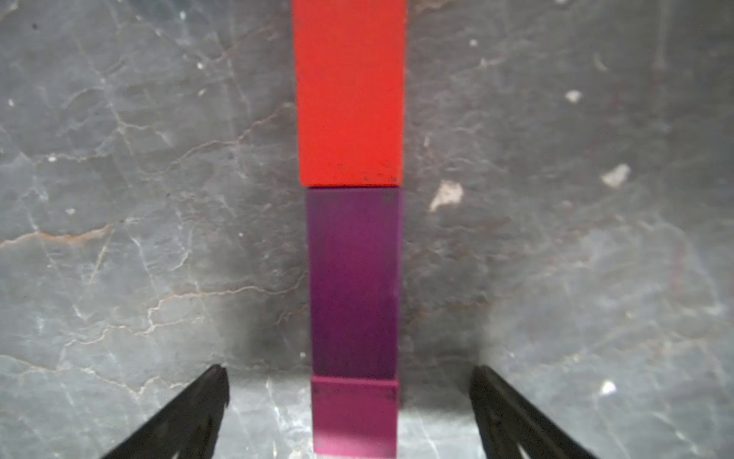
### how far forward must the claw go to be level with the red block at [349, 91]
Approximately 0.5 in.

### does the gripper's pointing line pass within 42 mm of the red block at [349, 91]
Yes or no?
No.

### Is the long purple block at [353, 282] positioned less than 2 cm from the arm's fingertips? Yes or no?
No.

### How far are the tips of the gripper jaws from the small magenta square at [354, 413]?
approx 0.4 in

